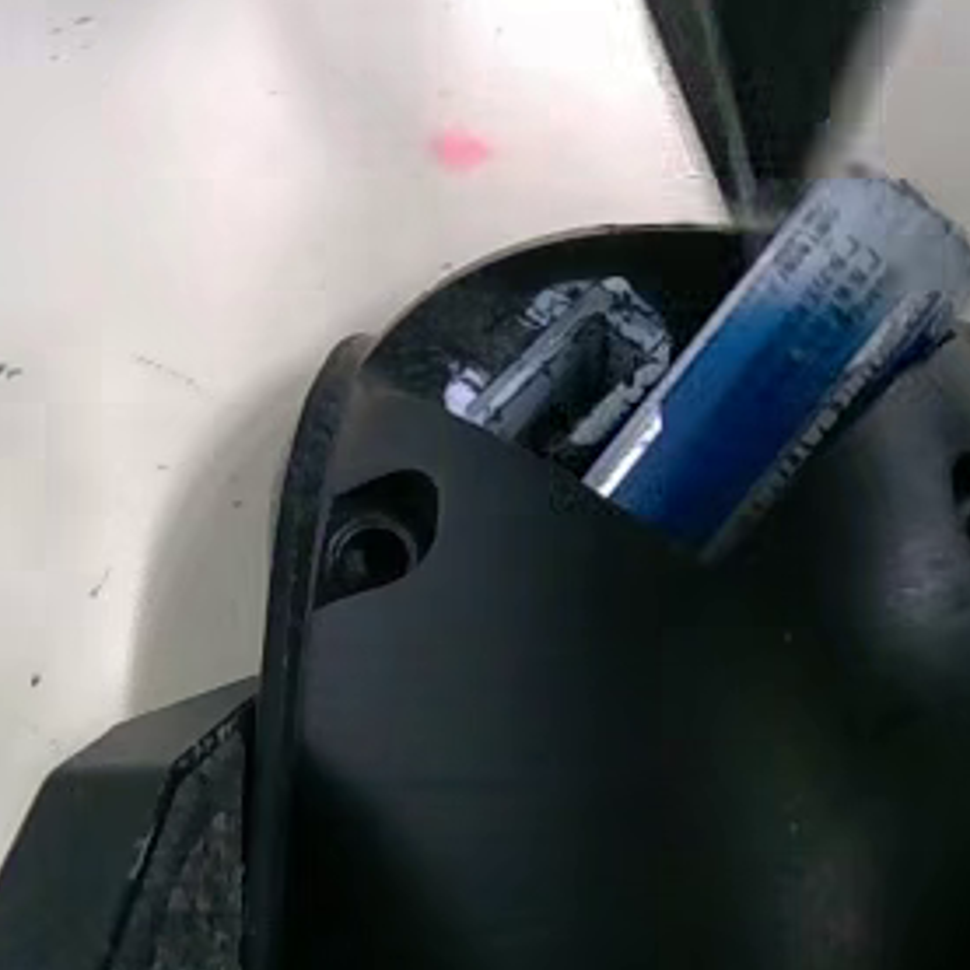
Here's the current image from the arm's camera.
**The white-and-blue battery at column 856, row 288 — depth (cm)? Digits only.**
9.2

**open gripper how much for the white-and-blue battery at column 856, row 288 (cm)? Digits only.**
1.1

